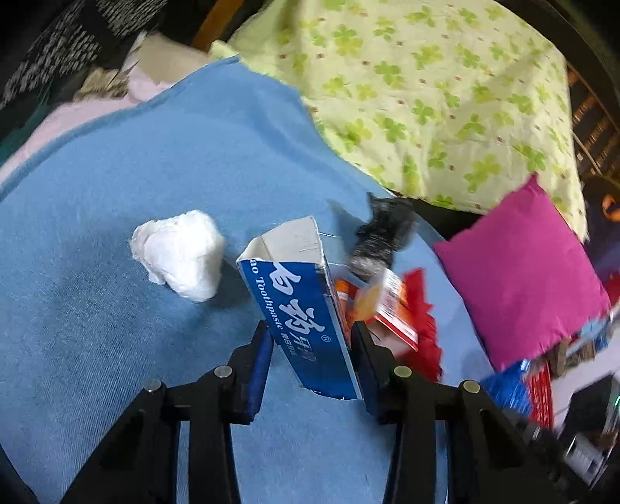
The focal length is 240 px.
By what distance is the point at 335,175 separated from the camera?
42.4cm

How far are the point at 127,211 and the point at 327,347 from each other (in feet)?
0.61

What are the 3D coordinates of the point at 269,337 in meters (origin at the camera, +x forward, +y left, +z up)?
(0.104, 0.018, -0.032)

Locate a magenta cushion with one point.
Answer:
(523,279)

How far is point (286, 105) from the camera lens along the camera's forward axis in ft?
1.36

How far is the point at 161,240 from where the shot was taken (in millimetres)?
125

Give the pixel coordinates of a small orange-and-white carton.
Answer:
[388, 306]

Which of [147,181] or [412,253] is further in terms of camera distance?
[412,253]

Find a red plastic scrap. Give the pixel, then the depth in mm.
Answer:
[424,330], 189 mm

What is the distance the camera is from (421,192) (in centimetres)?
77.4

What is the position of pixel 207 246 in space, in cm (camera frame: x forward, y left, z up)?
(13.9, 6.4, 1.2)

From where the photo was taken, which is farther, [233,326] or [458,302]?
[458,302]

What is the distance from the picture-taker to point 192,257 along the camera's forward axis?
132 mm

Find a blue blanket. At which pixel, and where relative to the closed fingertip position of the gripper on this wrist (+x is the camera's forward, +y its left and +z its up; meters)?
[155,163], offset (0.069, 0.166, 0.146)

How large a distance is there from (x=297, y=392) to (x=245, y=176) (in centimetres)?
24.6

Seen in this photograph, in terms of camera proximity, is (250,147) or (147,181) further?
(250,147)

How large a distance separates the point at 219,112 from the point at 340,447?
0.48 m

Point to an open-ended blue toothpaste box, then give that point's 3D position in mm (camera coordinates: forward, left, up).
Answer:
(302, 310), at (91, 3, -17)

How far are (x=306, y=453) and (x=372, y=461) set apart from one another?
0.07 m

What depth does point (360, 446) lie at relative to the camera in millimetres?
145

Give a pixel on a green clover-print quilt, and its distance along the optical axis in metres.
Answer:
(426, 89), 0.628 metres

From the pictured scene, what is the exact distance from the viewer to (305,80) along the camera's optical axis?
558mm

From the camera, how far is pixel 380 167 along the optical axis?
71.1 cm
